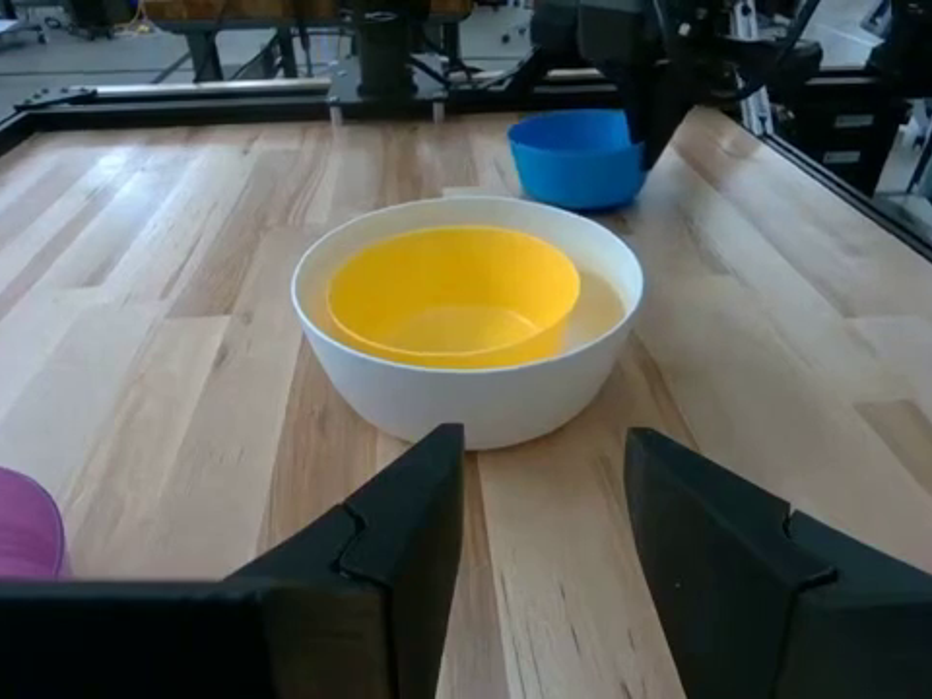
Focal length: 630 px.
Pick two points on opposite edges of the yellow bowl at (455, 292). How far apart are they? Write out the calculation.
Actual span ≈ 12.4 cm
Edges: (327, 297), (579, 297)
Apparent span = 579 - 327 = 252 px
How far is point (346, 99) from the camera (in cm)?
67.1
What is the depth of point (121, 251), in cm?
45.1
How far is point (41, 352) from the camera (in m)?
0.35
